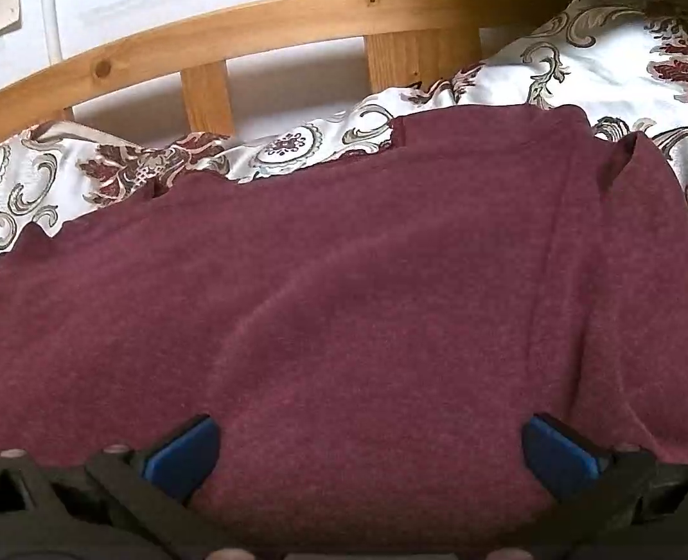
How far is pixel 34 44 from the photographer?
1.489 ft

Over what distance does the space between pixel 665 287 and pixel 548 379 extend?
0.213ft

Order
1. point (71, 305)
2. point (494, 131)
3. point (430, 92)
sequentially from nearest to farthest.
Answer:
point (71, 305)
point (494, 131)
point (430, 92)

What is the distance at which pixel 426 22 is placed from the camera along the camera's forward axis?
42.6cm

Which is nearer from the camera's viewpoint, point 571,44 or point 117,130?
point 571,44

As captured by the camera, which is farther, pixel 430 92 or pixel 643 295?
pixel 430 92

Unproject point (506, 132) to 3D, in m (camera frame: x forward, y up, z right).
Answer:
(0.255, 0.086, 0.093)

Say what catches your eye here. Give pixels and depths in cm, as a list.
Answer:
- pine rail (251, 22): 41.6 cm
- maroon knit garment (327, 299): 18.1 cm

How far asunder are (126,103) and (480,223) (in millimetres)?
422

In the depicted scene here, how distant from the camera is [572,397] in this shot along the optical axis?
13.7 centimetres

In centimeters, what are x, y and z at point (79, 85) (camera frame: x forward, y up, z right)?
(42.3, 21.1, -28.4)

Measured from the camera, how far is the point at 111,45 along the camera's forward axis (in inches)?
16.14

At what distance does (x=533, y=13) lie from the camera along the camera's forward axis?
1.395 feet

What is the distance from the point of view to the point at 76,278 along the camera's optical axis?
0.760 ft

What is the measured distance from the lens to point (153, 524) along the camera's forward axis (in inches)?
2.56

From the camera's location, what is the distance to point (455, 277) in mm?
187

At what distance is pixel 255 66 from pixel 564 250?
0.387 metres

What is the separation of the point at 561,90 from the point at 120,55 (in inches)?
16.36
